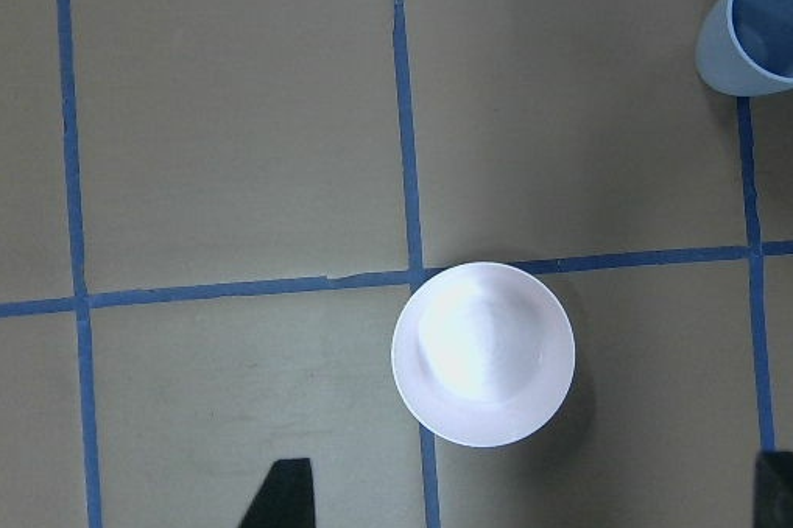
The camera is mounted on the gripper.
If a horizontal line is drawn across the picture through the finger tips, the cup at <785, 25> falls above it.
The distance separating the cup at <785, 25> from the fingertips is 41.2 centimetres.
